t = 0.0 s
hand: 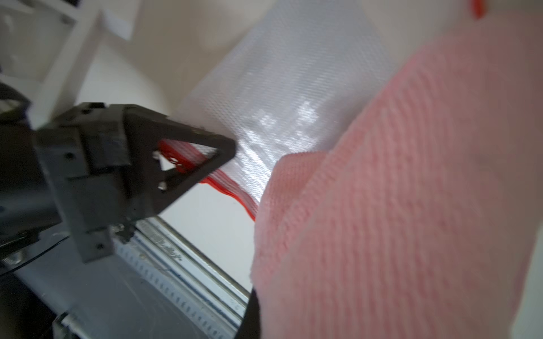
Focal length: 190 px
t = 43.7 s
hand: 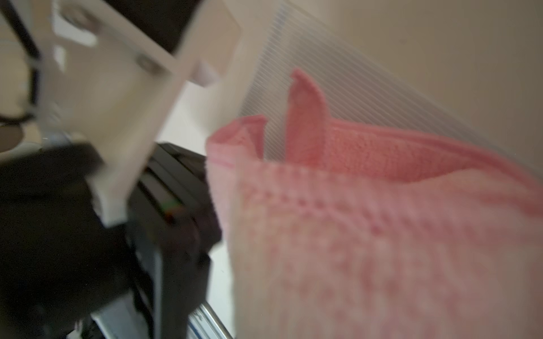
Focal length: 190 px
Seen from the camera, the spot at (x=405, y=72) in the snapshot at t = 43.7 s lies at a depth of ninety-seven millimetres.
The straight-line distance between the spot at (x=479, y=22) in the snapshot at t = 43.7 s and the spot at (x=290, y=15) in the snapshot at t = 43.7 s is eighty-nine millimetres.
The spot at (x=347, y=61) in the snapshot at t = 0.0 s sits one hundred thirty-four millimetres from the camera.
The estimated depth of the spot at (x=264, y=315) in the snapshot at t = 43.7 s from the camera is fifty-six millimetres.
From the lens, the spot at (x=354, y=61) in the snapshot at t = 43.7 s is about one hundred five millimetres away.
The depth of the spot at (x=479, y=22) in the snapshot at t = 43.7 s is eighty-two millimetres.
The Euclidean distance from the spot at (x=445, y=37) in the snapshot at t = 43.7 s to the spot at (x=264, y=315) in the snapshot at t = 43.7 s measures one hundred thirty-one millimetres.
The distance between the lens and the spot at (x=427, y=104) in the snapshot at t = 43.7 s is ninety-six millimetres.
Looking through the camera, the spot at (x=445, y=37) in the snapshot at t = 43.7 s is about eighty-seven millimetres away.
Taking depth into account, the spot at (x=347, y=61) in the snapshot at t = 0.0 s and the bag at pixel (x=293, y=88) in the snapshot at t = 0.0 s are forty-one millimetres apart.
